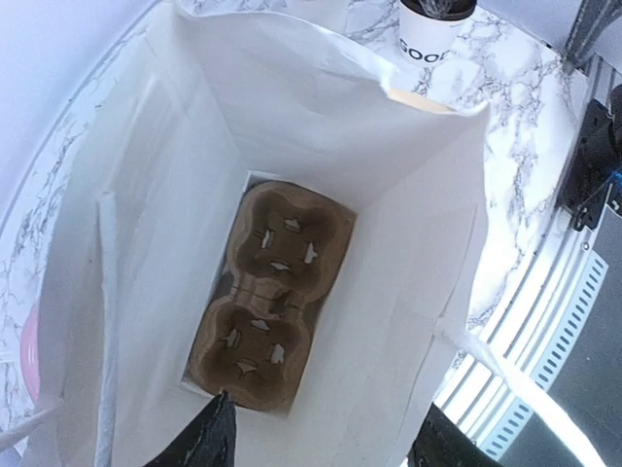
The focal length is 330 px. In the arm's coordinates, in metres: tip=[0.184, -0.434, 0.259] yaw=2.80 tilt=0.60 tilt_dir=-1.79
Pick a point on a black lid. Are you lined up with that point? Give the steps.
Black lid: at (457, 14)
Going straight down, the gripper lands at: (341, 329)
Error right in the image ≈ 0.133 m
Error up in the image ≈ 0.301 m
Image right, in the arm's axes = (cos(yaw), sin(yaw)) = (cos(2.80), sin(2.80)) = (-0.942, 0.335)
Image up, in the arm's axes = (-sin(yaw), cos(yaw)) = (-0.335, -0.942)
Move = error right × image right + error up × image up = 0.133 × (-0.942, 0.335) + 0.301 × (-0.335, -0.942) = (-0.226, -0.239) m
Goal = tip + move = (0.184, -0.434) + (-0.226, -0.239) = (-0.042, -0.673) m
Distance to move = √((-0.226)² + (-0.239)²) = 0.329 m
Lined up (within 0.02 m)? 0.329 ≥ 0.02, so no
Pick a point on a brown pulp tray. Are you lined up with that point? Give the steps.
Brown pulp tray: at (290, 233)
Going straight down, the gripper lands at: (341, 329)
Error right in the image ≈ -0.040 m
Error up in the image ≈ 0.089 m
Image right, in the arm's axes = (cos(yaw), sin(yaw)) = (cos(2.80), sin(2.80)) = (-0.942, 0.335)
Image up, in the arm's axes = (-sin(yaw), cos(yaw)) = (-0.335, -0.942)
Move = error right × image right + error up × image up = -0.040 × (-0.942, 0.335) + 0.089 × (-0.335, -0.942) = (0.008, -0.097) m
Goal = tip + move = (0.184, -0.434) + (0.008, -0.097) = (0.192, -0.531) m
Distance to move = √(0.008² + (-0.097)²) = 0.097 m
Lined up (within 0.02 m)? 0.097 ≥ 0.02, so no
